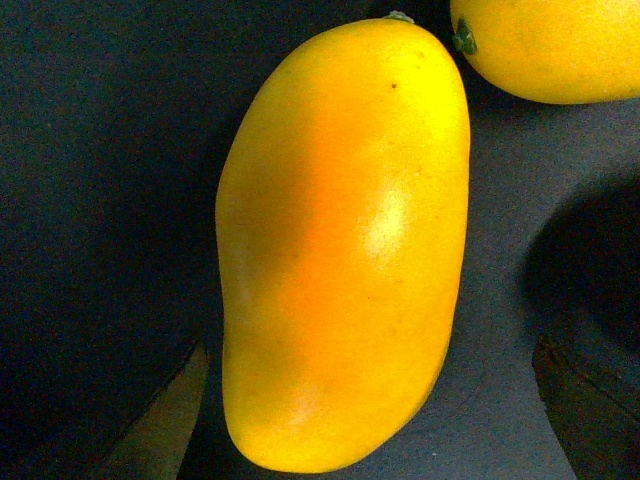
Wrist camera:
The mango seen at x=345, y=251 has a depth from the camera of 7.6 centimeters.
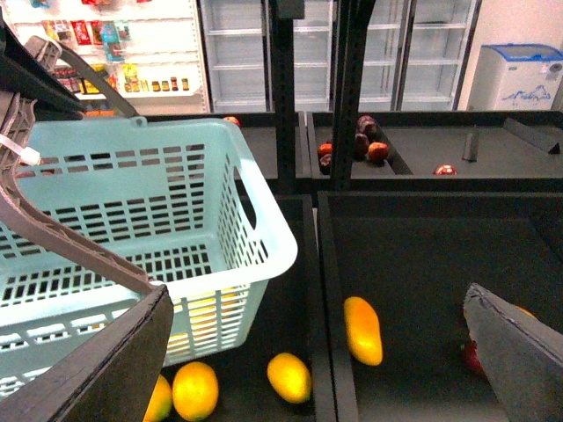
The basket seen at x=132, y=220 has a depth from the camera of 51.3 centimeters.
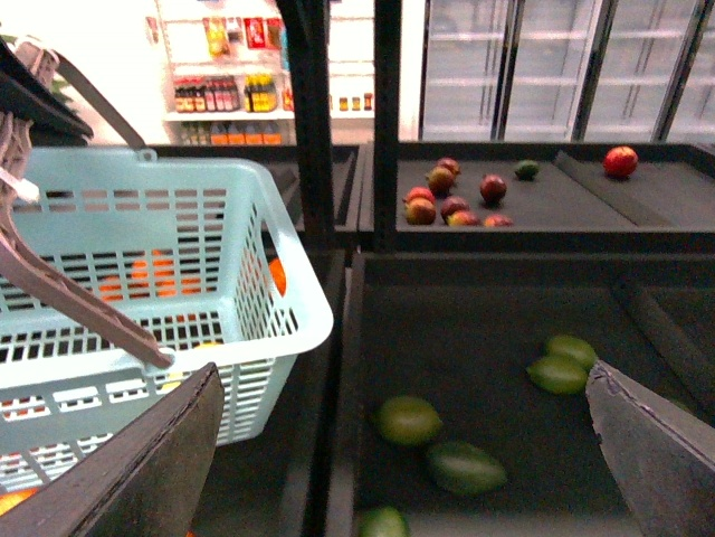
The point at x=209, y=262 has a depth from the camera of 54.8 centimeters.
